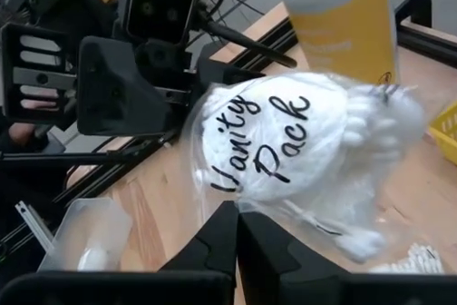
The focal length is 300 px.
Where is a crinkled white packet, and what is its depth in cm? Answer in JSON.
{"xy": [280, 143], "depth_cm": 10.7}
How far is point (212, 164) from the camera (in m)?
0.116
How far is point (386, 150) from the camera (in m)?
0.108
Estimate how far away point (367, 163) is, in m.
0.109
